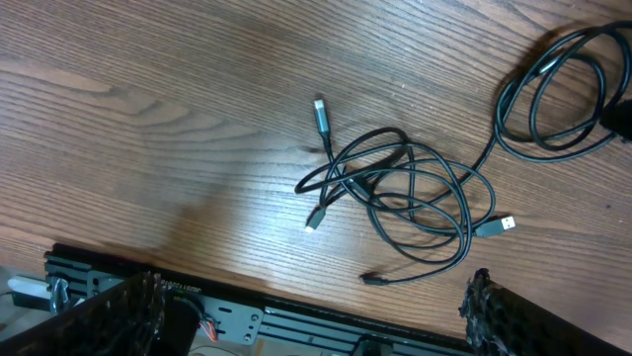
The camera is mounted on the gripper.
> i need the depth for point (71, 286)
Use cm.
36.7 centimeters
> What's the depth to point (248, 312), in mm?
379 millimeters
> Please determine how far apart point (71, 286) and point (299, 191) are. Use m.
0.291 meters
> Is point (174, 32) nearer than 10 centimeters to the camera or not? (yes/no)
no
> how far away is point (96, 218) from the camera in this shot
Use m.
0.350 meters
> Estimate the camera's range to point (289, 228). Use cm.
35.2 centimeters
